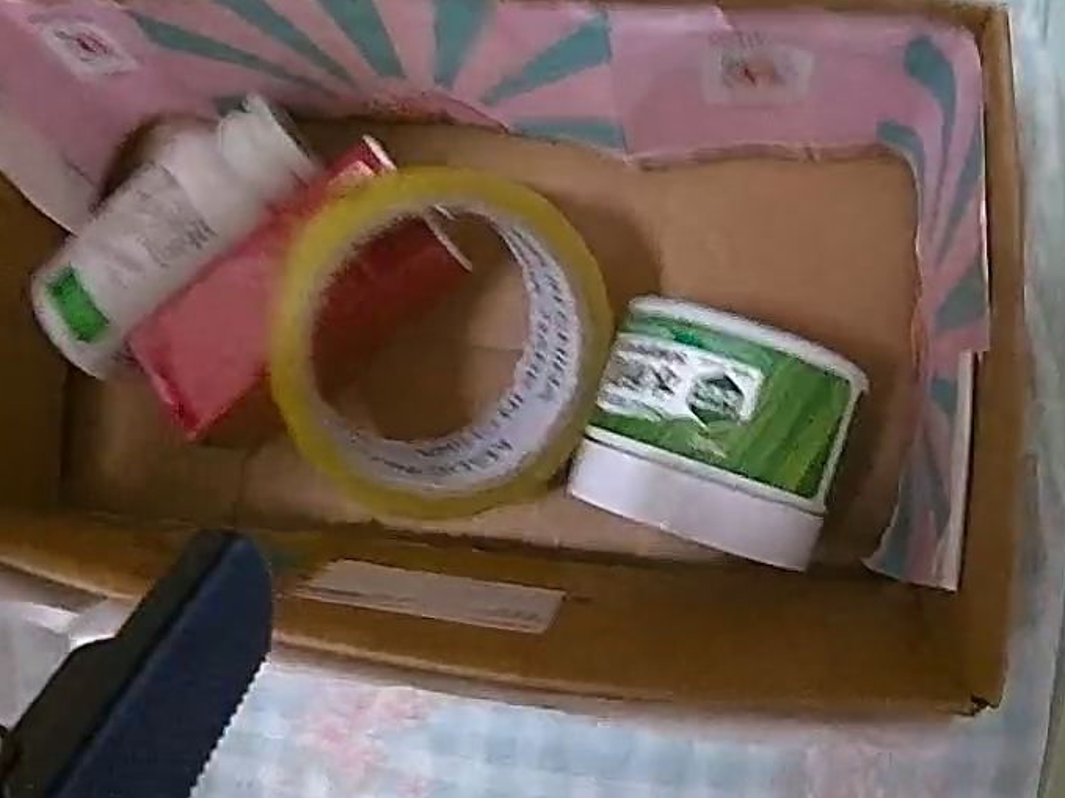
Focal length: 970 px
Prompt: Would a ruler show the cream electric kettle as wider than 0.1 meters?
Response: Not in view.

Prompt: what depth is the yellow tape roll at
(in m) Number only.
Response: 0.299

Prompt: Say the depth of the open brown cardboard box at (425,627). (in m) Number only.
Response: 0.206

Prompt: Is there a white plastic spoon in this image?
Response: No.

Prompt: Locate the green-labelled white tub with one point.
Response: (720,428)

